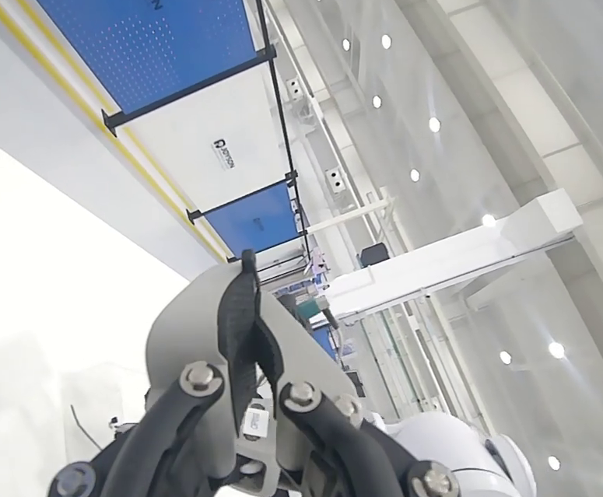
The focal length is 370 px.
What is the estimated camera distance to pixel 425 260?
406.6cm

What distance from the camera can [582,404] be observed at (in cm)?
406.3

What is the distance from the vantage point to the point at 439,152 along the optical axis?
4.994 meters

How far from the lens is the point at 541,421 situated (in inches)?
183.45

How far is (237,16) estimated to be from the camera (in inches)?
78.94

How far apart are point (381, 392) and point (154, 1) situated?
5.817 m

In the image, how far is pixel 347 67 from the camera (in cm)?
626.6

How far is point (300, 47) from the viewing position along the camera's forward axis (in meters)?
6.387

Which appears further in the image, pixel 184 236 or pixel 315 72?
pixel 315 72

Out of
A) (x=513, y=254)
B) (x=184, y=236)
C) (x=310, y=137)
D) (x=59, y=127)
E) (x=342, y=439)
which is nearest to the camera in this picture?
(x=342, y=439)

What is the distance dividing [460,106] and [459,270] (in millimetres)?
1998

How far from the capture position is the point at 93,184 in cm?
188.5

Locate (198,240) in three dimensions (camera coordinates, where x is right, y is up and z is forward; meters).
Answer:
(-1.037, 0.085, 3.708)

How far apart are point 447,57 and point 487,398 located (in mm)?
4432

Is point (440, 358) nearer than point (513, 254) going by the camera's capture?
No

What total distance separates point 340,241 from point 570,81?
10.946 ft

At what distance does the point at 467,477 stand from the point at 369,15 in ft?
20.765

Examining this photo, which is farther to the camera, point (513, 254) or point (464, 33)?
point (464, 33)

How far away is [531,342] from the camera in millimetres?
4635

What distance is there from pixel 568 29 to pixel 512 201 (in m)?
1.623

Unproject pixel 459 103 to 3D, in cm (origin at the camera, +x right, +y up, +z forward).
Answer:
(179.7, 165.1, 468.9)

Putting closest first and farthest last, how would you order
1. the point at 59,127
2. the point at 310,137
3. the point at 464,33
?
1. the point at 59,127
2. the point at 464,33
3. the point at 310,137

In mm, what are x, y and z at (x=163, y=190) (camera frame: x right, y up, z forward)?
(-1120, 479, 2996)
